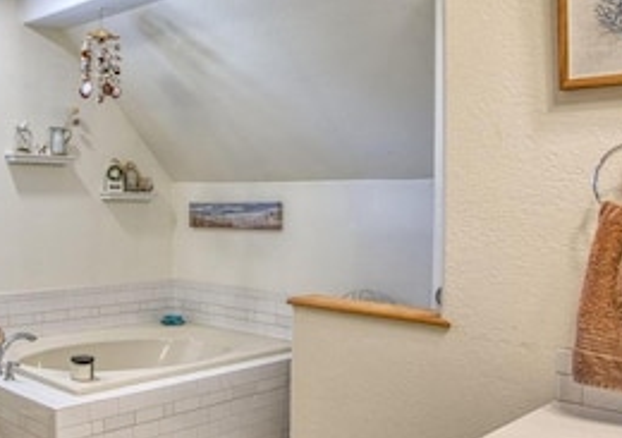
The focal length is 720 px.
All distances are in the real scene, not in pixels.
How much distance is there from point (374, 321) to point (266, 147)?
2.35m

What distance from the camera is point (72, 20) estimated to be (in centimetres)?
386

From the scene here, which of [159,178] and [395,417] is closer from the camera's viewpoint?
[395,417]

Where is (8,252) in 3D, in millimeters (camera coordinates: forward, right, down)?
(3847, -1720, 191)

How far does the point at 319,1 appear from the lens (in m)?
3.32

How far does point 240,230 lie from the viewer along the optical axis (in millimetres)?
4494

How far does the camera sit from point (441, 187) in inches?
80.9

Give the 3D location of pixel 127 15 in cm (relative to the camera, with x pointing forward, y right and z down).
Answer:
(390, -102, -113)

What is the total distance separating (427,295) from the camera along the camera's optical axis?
3.86 meters

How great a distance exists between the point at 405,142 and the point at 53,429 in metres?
2.15

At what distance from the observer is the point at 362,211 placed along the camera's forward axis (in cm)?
405

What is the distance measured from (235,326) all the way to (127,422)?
1.50 m

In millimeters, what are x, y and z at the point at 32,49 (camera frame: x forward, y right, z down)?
(3972, -1620, -992)

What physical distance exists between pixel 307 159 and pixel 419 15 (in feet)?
3.87

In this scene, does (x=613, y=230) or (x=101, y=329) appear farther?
(x=101, y=329)

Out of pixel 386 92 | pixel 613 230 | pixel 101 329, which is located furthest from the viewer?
pixel 101 329

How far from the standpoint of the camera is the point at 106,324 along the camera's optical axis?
4.35 metres

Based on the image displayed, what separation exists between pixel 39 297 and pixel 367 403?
2.61m

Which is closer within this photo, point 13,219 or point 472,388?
point 472,388

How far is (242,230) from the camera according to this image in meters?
4.48

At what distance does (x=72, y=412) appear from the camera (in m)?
2.82

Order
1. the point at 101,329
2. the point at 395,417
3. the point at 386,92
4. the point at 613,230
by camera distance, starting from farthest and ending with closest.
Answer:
1. the point at 101,329
2. the point at 386,92
3. the point at 395,417
4. the point at 613,230

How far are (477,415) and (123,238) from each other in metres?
3.12
